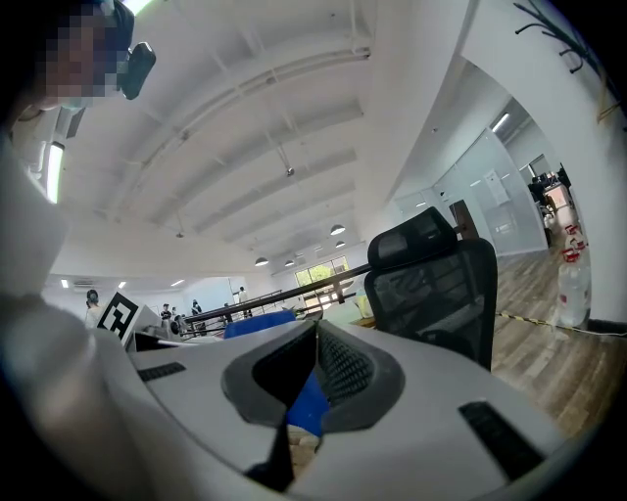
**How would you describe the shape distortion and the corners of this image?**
Strong fisheye distortion with dark corners.

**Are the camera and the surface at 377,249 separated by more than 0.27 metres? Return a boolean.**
True

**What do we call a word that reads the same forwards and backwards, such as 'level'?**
It is called a palindrome.

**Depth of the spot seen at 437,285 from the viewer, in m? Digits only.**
0.42

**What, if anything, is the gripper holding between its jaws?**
The gripper does not appear to be holding anything.

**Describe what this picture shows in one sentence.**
A fisheye view from a gripper shows a bright, white-ceilinged office with a black mesh chair, a wood-look floor, large water bottles on the right and a person with a blurred face at the upper left.

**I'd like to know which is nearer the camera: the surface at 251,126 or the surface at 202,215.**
surface at 251,126

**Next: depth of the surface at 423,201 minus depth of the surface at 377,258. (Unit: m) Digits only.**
3.00

